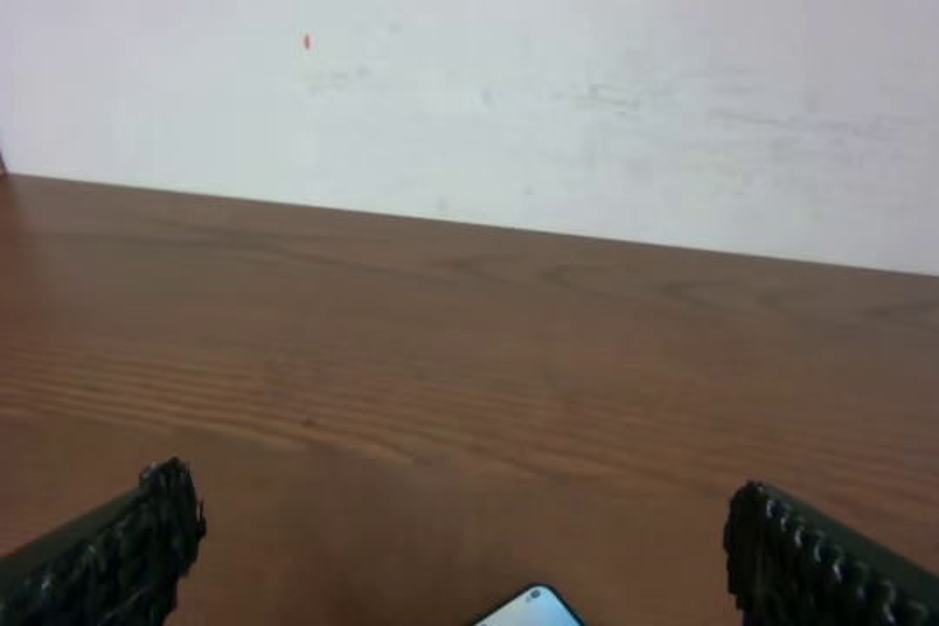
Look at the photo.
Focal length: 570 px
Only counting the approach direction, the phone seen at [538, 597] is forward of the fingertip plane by 3.8in.
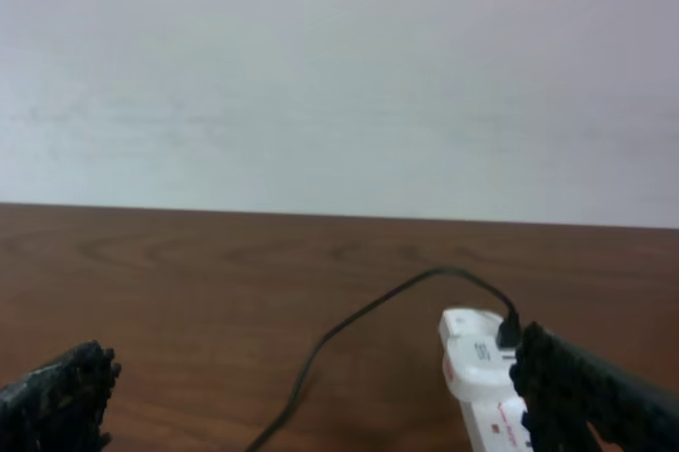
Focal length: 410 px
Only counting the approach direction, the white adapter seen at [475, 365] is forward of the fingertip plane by 6.8in.
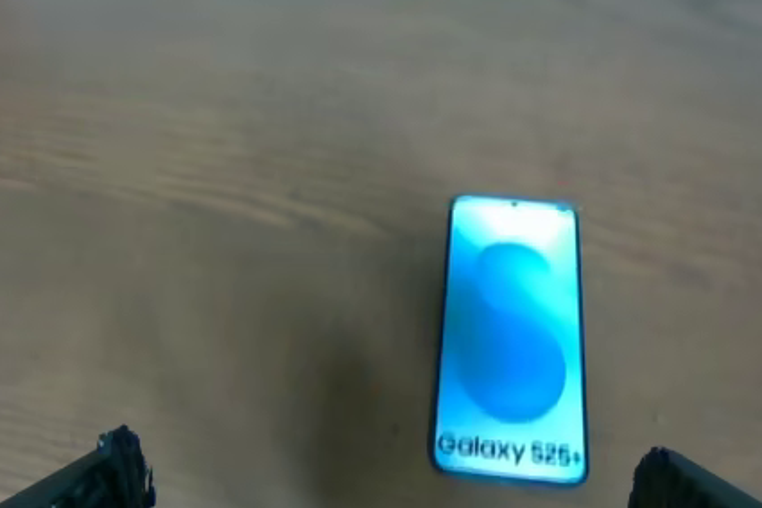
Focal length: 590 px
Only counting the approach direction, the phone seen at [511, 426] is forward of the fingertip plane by 5.9in.
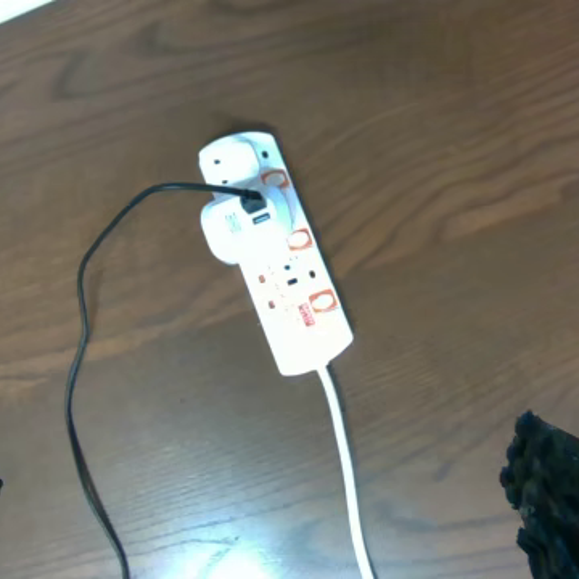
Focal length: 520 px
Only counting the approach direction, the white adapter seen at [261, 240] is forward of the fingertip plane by 12.2in.
